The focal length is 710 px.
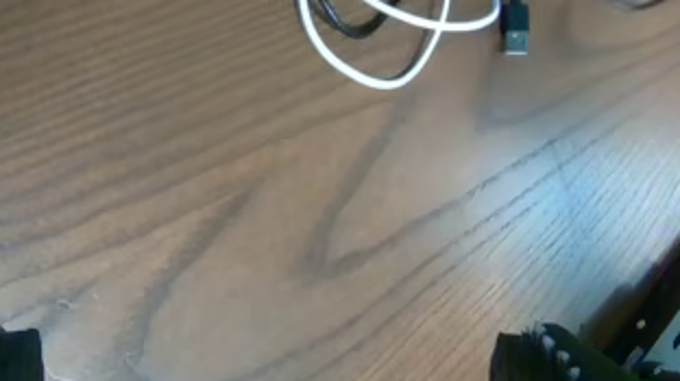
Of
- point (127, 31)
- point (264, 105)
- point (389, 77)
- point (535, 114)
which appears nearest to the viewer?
point (127, 31)

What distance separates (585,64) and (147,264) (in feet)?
1.086

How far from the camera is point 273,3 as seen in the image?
0.982 feet

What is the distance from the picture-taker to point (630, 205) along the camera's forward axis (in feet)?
1.656

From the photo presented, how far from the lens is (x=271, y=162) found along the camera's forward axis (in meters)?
0.299

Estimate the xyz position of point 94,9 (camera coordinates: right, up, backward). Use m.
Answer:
(-0.089, 0.065, -0.245)

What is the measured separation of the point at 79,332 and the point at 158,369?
3.5cm

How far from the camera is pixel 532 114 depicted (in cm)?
43.0

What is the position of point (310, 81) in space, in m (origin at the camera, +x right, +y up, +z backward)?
(-0.014, 0.049, -0.314)

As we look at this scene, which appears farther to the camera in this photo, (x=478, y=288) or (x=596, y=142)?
(x=596, y=142)

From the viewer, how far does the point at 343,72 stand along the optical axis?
0.327 metres

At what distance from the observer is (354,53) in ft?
1.088

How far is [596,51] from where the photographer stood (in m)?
0.480

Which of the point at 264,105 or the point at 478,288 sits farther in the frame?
the point at 478,288

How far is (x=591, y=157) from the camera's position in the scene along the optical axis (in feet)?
1.554

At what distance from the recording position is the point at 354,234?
1.086ft

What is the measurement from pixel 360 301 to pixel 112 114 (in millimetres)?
146

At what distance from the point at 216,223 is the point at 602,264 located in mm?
294

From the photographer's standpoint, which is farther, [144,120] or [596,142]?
[596,142]

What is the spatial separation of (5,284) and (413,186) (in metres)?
0.199

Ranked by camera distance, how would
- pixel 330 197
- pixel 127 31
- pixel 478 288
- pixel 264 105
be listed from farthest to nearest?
1. pixel 478 288
2. pixel 330 197
3. pixel 264 105
4. pixel 127 31

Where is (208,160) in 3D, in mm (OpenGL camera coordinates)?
(-53, 12, -277)

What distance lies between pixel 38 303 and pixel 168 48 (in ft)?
0.341
